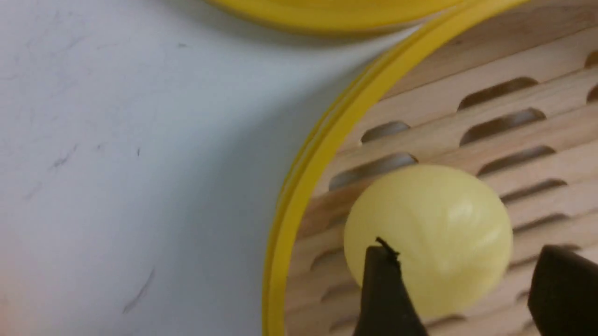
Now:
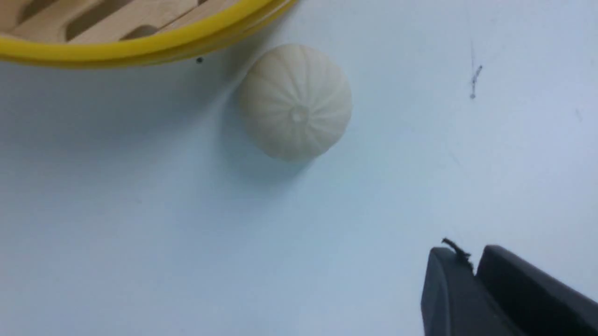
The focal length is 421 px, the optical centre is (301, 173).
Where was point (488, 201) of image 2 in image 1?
out of view
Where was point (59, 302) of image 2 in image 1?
out of view
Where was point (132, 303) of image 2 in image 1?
out of view
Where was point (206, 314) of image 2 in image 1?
out of view
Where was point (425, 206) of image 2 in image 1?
out of view
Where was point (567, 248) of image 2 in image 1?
out of view
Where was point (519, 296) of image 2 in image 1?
on the gripper
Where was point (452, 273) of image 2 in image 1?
on the gripper
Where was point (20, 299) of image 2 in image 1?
out of view
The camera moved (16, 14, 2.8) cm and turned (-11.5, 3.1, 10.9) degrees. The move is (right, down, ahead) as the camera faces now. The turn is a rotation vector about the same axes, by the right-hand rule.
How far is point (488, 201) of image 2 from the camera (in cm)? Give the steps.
Same point in image 1: out of view, so can't triangulate
Estimated depth ≈ 24.4 cm
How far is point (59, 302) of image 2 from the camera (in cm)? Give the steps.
Same point in image 1: out of view, so can't triangulate
Estimated depth ≈ 23.2 cm
